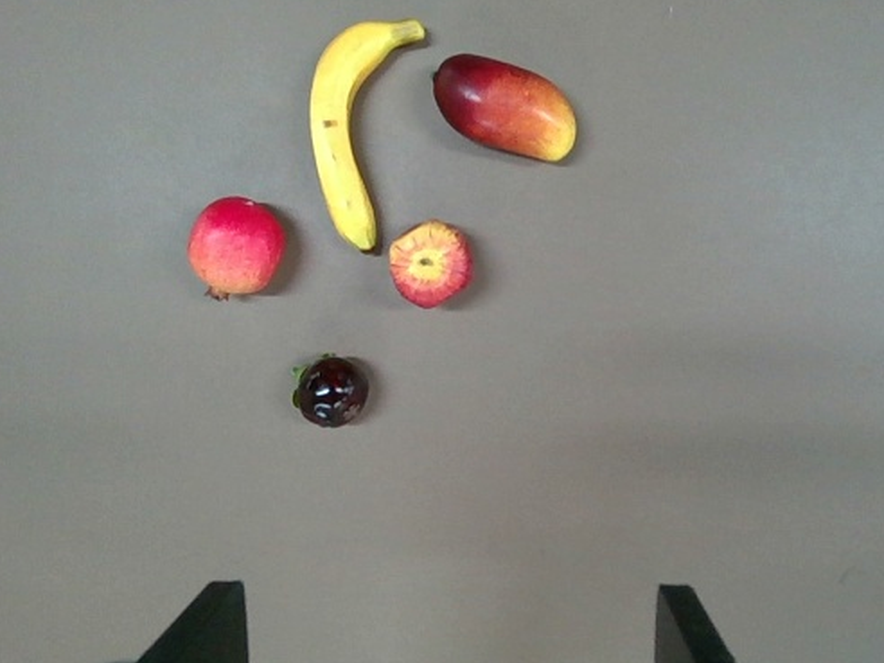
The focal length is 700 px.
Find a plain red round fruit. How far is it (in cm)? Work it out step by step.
Position in the image: (239, 234)
Endpoints: (214, 202), (258, 290)
Size in pixels = sqrt((258 - 214)^2 + (290 - 202)^2) = 98 px
True size: about 7.8 cm
Depth = focal length * true size / size in pixels = 700 * 7.8 / 98 = 55.7 cm
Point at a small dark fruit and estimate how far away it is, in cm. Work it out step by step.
Position in the image: (331, 394)
Endpoints: (295, 390), (367, 390)
Size in pixels = 367 - 295 = 72 px
True size: about 6.0 cm
Depth = focal length * true size / size in pixels = 700 * 6.0 / 72 = 58.3 cm
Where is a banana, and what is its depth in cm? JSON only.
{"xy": [351, 58], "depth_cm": 55.8}
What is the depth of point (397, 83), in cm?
59.0
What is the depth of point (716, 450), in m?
0.63
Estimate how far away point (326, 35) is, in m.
0.58
